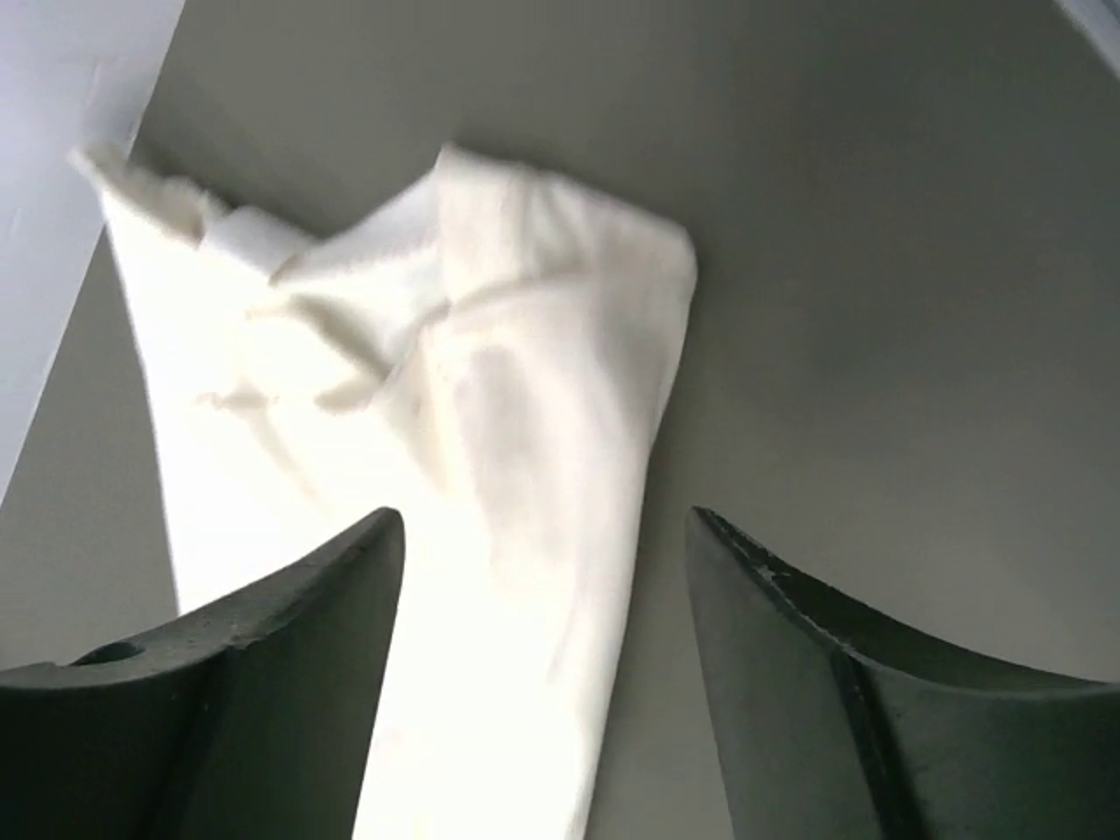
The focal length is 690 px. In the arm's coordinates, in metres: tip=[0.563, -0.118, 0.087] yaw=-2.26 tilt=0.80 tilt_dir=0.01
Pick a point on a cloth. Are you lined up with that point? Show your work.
Cloth: pixel (457, 363)
Where the gripper would land, going straight down: (661, 445)
Offset right in the image ≈ -0.061 m
Offset up in the image ≈ 0.019 m
Image right, in the arm's axes = (cos(yaw), sin(yaw)) = (cos(-2.26), sin(-2.26)) = (-0.636, -0.772)
Image up, in the arm's axes = (-sin(yaw), cos(yaw)) = (0.772, -0.636)
Move = offset right × image right + offset up × image up = -0.061 × (-0.636, -0.772) + 0.019 × (0.772, -0.636) = (0.053, 0.035) m
New position = tip + move = (0.563, -0.118) + (0.053, 0.035) = (0.616, -0.083) m
Distance to move = √(0.053² + 0.035²) = 0.064 m
Lined up (within 0.02 m)? 0.064 ≥ 0.02, so no
